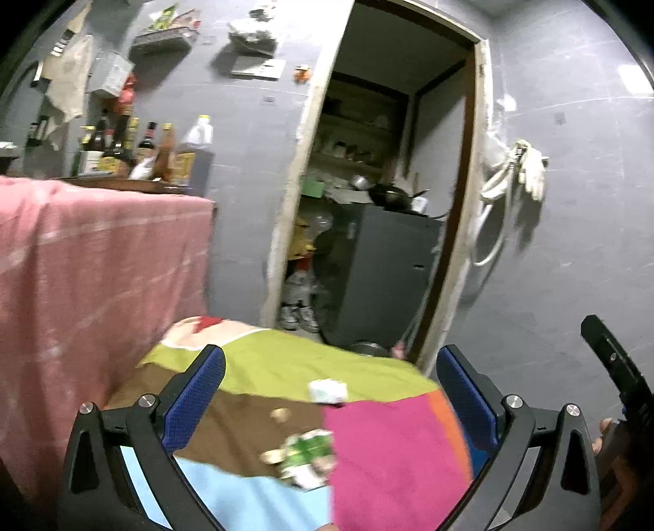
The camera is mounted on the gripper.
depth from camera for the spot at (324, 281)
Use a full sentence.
Along the camera's viewing axis, the spot at (324, 281) is 161 cm out.

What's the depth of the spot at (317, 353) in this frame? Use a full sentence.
The distance from the camera to the spot at (317, 353) is 44 cm.

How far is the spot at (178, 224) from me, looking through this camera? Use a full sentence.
The spot at (178, 224) has a depth from the camera of 42 cm.

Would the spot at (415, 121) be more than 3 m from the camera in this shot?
no

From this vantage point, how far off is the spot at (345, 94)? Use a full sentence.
The z-distance from the camera to the spot at (345, 94) is 178 cm.

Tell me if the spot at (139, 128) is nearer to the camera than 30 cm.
no

